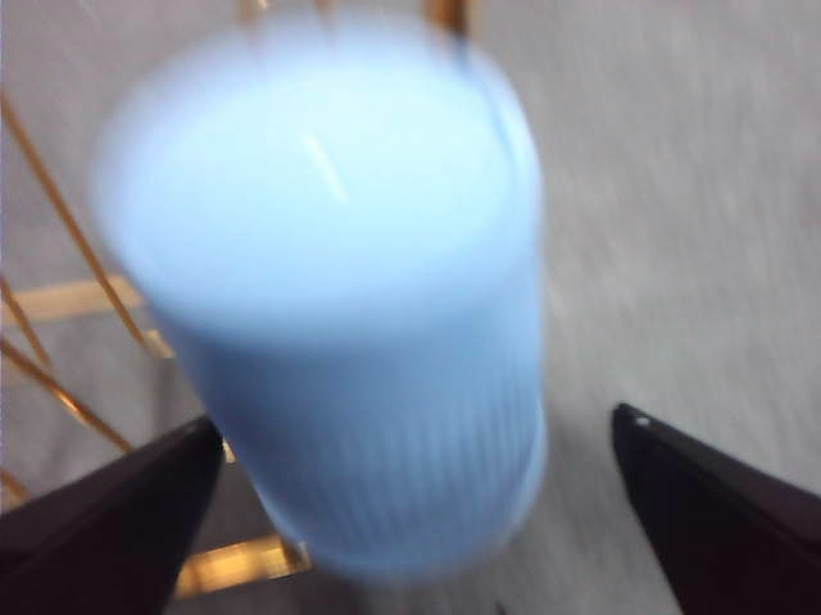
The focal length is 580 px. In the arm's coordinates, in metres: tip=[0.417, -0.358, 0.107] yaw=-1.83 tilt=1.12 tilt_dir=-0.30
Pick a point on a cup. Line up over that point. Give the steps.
Cup: at (348, 295)
Spot straight below the gripper: (419, 426)
Gap right in the image ≈ -0.014 m
Gap up in the image ≈ -0.017 m (measured parallel to the ground, though from here the point appears above the landing spot)
Image right, in the arm's axes = (cos(yaw), sin(yaw)) = (cos(-1.83), sin(-1.83)) = (-0.256, -0.967)
Image up, in the arm's axes = (-sin(yaw), cos(yaw)) = (0.967, -0.256)
Move = gap right × image right + gap up × image up = -0.014 × (-0.256, -0.967) + (-0.017) × (0.967, -0.256) = (-0.013, 0.018) m
New position = tip + move = (0.417, -0.358) + (-0.013, 0.018) = (0.404, -0.340) m
Length of the move = √((-0.013)² + 0.018²) = 0.022 m
Lined up before the move (within 0.02 m)? 0.022 ≥ 0.02, so no
